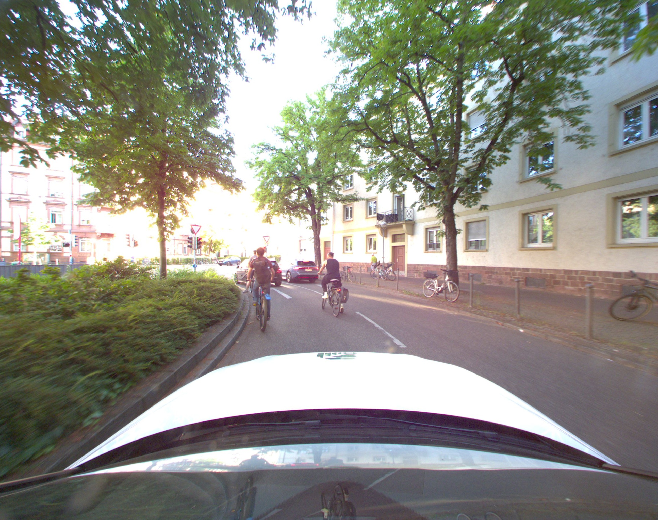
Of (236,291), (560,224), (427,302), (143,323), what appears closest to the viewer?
(143,323)

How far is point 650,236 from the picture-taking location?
743cm

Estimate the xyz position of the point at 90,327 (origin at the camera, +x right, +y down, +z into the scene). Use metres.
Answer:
(-2.74, 0.77, 2.78)

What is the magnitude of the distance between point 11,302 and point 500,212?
51.7 ft

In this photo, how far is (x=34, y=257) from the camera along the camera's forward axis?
32075 millimetres

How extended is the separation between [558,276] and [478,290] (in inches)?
110

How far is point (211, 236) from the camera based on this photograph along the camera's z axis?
157 ft

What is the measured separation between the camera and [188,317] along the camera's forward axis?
4.08 metres

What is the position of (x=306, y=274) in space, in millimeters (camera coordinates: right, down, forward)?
(-1671, 975, 15206)

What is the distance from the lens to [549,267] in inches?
393

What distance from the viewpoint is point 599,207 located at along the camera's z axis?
8.46m

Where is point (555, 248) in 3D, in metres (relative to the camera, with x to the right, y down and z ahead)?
(8.82, -0.41, 9.79)

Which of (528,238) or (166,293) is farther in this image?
(528,238)

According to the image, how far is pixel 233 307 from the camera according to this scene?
6195 millimetres

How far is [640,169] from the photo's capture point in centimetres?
749

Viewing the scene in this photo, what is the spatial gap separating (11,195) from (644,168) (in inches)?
2219

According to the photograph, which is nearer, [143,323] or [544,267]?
[143,323]

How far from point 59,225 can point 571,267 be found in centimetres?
5216

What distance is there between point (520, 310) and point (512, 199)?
6918 mm

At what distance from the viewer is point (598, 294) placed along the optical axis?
333 inches

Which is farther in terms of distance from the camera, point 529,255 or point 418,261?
point 418,261

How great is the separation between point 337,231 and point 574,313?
19614 mm

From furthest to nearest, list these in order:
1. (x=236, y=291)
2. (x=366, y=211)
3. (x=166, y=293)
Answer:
1. (x=366, y=211)
2. (x=236, y=291)
3. (x=166, y=293)
